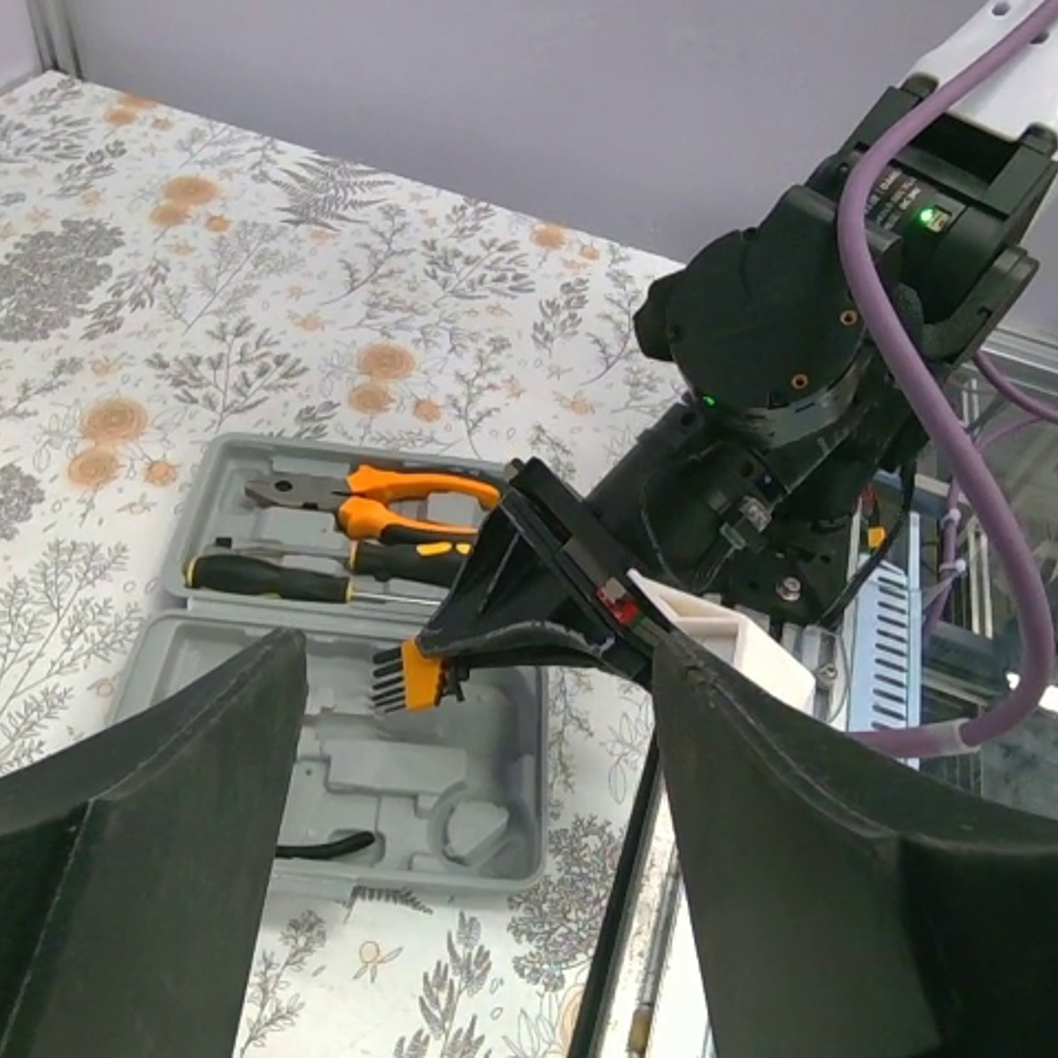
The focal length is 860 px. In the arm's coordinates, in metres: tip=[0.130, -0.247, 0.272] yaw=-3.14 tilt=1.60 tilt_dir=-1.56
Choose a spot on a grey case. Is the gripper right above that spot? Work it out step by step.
Grey case: pixel (444, 781)
Spot straight below the gripper: (401, 1011)
Gap right in the picture ≈ 0.012 m
Gap up in the picture ≈ 0.092 m
Picture right, in the arm's axes = (cos(yaw), sin(yaw)) = (cos(-3.14), sin(-3.14)) = (-1.000, -0.002)
Picture up, in the arm's axes = (-sin(yaw), cos(yaw)) = (0.002, -1.000)
Move = gap right × picture right + gap up × picture up = 0.012 × (-1.000, -0.002) + 0.092 × (0.002, -1.000) = (-0.012, -0.092) m
New position = tip + move = (0.130, -0.247) + (-0.012, -0.092) = (0.118, -0.339) m
Length of the move = √((-0.012)² + (-0.092)²) = 0.093 m
Lined up (within 0.02 m)? 0.093 ≥ 0.02, so no
